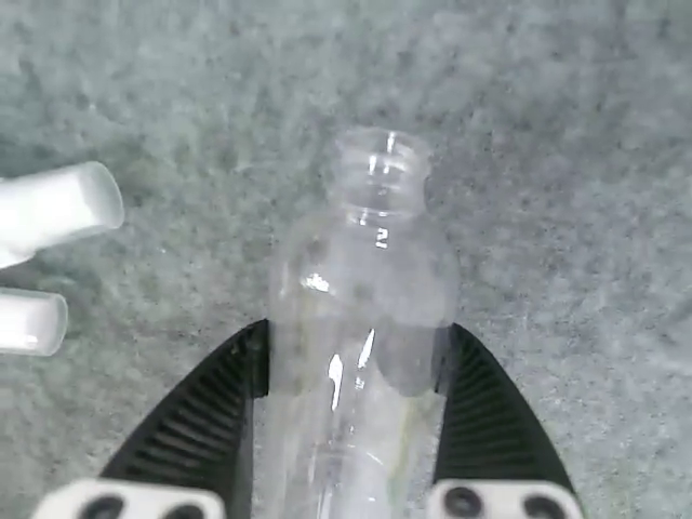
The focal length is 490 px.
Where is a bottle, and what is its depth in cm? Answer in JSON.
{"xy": [363, 281], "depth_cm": 12.7}
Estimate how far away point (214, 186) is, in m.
0.13
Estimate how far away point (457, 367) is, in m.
0.12
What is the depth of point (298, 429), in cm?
13.9
